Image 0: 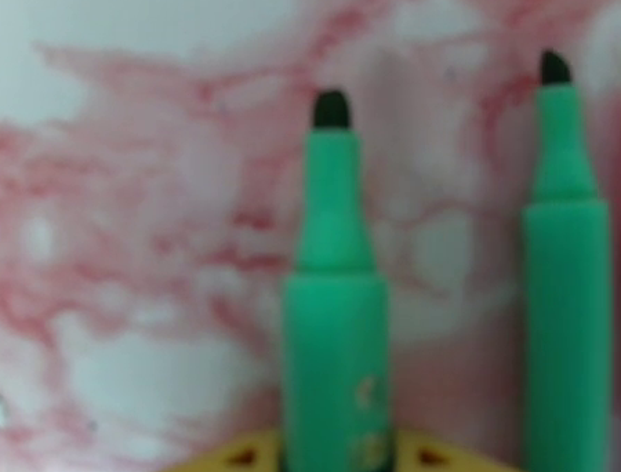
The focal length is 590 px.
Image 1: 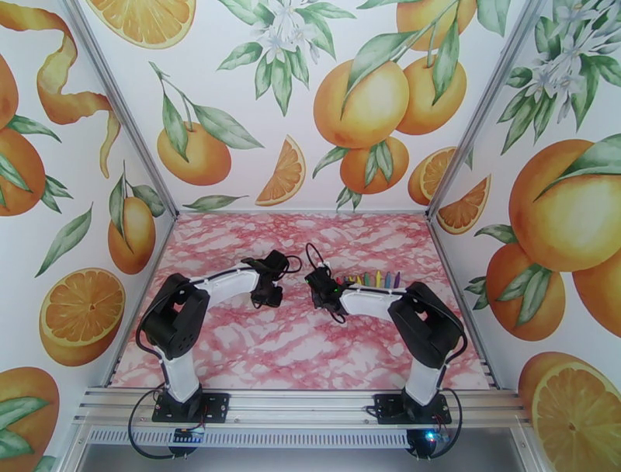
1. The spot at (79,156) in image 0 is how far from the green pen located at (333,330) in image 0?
2.3 inches
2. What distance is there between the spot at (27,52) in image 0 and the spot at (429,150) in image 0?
3.2 inches
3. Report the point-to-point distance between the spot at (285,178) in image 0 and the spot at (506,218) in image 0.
1.5 inches
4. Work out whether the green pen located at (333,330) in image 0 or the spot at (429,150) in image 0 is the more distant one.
the spot at (429,150) in image 0
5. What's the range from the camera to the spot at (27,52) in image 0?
4.0 inches
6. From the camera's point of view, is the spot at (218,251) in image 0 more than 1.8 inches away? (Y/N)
Y
